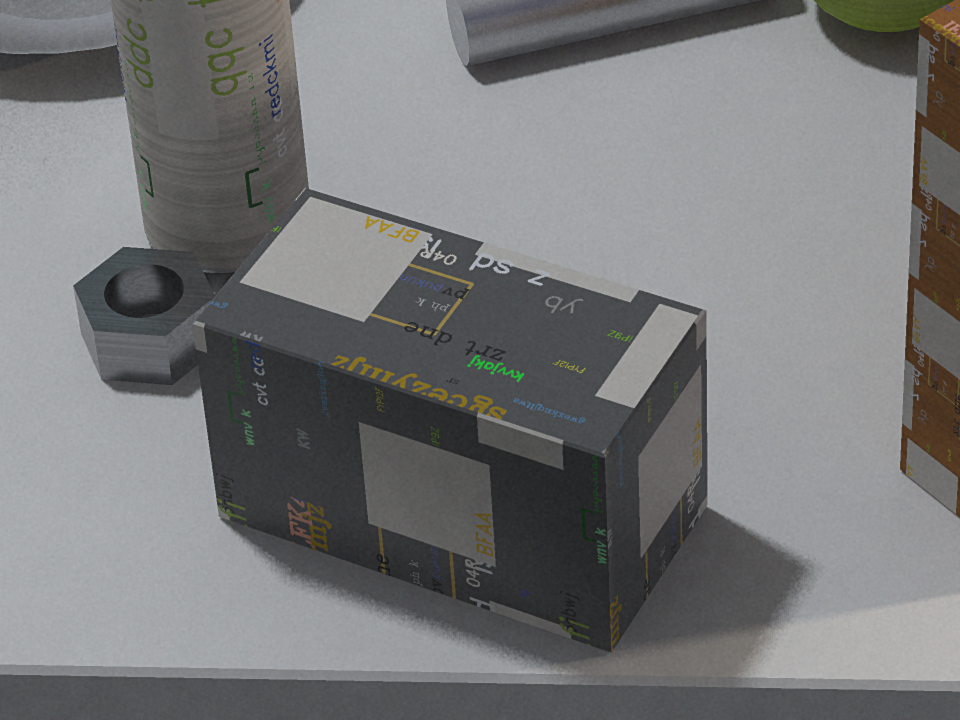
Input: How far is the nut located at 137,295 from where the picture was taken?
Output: I'd estimate 111.5 centimeters.
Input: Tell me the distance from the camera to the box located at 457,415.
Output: About 97.4 centimeters from the camera.
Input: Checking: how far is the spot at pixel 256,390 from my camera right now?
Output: Somewhere near 100.8 centimeters.
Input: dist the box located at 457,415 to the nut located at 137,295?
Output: About 17.7 centimeters.
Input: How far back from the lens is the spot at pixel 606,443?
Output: Somewhere near 95.9 centimeters.
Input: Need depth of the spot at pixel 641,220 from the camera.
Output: Maybe 114.3 centimeters.
